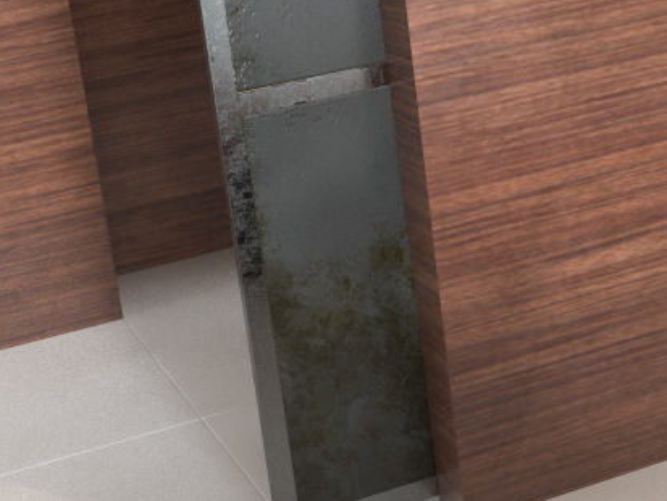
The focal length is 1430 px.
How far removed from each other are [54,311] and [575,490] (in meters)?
1.36

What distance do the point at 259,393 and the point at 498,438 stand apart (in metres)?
0.37

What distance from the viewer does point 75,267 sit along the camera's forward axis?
3173 millimetres

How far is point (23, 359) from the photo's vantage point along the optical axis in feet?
10.1

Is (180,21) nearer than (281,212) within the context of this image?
No

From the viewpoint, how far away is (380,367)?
2.21 metres

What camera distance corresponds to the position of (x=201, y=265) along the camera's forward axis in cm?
353

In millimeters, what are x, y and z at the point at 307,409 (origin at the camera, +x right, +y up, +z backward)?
(-40, -238, -2186)

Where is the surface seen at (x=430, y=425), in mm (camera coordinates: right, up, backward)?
(151, -272, -2276)

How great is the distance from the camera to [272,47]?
2011mm

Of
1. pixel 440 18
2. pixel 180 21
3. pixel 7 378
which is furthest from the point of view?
pixel 180 21

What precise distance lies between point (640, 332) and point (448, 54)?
571 mm

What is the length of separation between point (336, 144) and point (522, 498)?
0.63 meters

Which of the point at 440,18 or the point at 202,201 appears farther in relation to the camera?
the point at 202,201

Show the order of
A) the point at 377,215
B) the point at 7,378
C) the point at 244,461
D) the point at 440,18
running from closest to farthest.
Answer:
1. the point at 440,18
2. the point at 377,215
3. the point at 244,461
4. the point at 7,378

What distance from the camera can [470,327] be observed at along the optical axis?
214cm

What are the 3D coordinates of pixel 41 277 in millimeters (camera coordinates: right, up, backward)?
(-645, -58, -3149)

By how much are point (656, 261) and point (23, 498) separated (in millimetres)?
1142

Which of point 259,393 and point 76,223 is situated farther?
point 76,223

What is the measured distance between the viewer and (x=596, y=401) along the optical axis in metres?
2.26

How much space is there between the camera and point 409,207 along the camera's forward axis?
214 centimetres

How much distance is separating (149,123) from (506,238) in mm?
1534

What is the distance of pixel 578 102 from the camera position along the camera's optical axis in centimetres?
211
